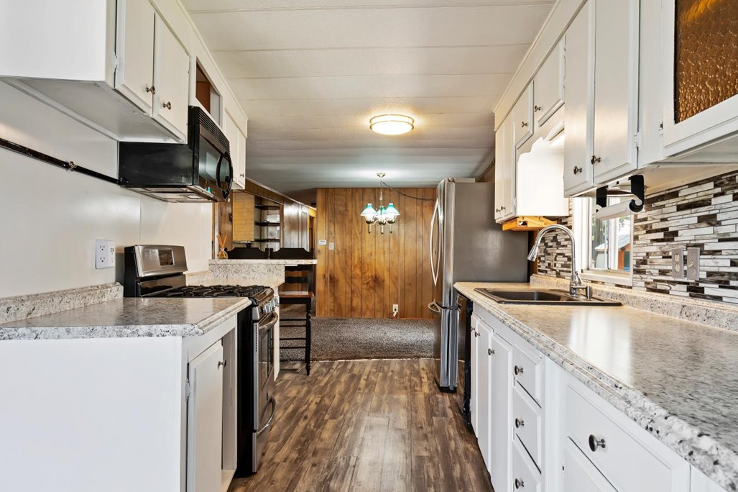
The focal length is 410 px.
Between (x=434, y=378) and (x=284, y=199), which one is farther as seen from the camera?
(x=284, y=199)

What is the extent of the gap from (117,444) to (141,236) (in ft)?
4.31

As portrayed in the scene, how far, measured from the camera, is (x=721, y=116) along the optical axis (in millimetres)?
898

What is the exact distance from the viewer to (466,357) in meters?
2.74

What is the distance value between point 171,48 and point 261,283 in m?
1.98

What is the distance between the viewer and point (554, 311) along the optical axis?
1.67 meters

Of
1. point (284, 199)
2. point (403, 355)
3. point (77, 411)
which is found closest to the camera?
point (77, 411)

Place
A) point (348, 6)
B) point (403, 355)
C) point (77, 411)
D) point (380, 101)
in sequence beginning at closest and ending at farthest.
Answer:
point (77, 411) → point (348, 6) → point (380, 101) → point (403, 355)

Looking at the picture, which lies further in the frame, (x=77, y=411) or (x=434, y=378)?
(x=434, y=378)

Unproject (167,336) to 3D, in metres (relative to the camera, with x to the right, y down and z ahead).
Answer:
(-0.62, 0.28, 1.30)

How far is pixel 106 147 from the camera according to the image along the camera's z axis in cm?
197

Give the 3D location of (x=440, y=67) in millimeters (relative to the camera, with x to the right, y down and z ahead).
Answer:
(440, -1078, 2476)

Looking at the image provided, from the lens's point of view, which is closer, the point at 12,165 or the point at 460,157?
the point at 12,165

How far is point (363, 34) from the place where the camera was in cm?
215

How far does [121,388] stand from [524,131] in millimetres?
2302

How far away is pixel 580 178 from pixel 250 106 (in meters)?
2.51

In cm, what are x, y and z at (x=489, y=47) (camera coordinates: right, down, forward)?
(66, -109, 223)

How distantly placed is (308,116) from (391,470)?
2645 millimetres

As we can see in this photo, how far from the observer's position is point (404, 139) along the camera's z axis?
400cm

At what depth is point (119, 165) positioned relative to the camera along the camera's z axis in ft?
6.75

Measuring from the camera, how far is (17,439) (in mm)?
1259

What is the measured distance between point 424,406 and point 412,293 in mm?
3869

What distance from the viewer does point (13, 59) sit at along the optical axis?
133 cm
